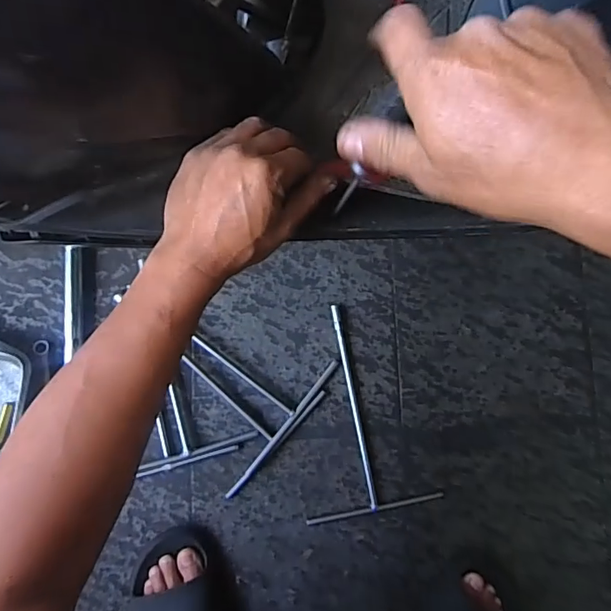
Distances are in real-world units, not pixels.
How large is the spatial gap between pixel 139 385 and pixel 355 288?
441mm

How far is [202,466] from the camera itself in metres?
0.67

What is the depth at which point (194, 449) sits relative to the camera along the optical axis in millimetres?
673

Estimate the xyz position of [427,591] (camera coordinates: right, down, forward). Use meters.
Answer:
(0.167, 0.391, 0.663)

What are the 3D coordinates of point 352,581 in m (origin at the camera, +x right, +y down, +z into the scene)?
(0.064, 0.377, 0.662)

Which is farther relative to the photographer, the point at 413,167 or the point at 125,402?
the point at 125,402

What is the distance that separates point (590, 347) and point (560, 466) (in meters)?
0.18

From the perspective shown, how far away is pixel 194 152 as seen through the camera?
35.4cm

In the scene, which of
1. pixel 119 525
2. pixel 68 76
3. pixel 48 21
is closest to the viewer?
pixel 48 21

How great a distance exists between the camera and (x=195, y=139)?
361 millimetres

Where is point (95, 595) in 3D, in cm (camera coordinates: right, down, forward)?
(-27.8, 38.4, 64.3)

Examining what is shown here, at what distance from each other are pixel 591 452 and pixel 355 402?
0.35 meters

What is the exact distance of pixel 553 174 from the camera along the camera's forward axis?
7.49 inches

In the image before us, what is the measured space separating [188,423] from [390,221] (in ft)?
1.35

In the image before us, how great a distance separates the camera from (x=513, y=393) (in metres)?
0.71

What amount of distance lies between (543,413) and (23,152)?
2.333 feet

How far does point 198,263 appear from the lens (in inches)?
13.43

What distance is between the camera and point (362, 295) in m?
0.72

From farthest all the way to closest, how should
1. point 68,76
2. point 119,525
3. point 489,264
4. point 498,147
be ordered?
1. point 489,264
2. point 119,525
3. point 68,76
4. point 498,147

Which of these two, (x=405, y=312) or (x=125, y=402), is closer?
(x=125, y=402)

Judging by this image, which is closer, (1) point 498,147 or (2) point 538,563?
(1) point 498,147

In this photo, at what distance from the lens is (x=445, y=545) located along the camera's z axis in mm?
677

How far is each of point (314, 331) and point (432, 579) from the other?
377 mm
